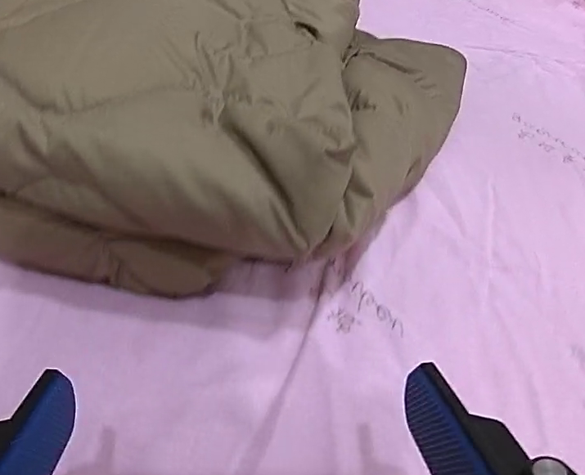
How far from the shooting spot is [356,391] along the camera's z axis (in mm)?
183

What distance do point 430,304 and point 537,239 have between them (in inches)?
3.33

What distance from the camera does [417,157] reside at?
25.4 centimetres

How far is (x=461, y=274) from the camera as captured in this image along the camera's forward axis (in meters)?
0.229

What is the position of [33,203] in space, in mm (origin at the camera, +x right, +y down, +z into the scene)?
(-102, -14, 180)

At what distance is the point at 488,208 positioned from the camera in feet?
0.870

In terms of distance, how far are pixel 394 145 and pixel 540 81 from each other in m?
0.266

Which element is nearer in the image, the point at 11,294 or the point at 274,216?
the point at 274,216

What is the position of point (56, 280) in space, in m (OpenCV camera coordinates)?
(-0.107, 0.020, 0.211)

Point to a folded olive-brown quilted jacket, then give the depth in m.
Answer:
(139, 128), 0.169 m

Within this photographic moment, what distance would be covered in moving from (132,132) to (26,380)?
105 millimetres

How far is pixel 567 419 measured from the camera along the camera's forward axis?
0.573 feet

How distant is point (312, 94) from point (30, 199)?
0.388 ft

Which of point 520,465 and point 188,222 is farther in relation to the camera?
point 188,222

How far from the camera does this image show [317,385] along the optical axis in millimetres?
184

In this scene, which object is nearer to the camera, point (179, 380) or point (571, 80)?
point (179, 380)

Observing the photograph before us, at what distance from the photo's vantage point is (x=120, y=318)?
200mm

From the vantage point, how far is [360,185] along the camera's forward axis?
0.598 ft
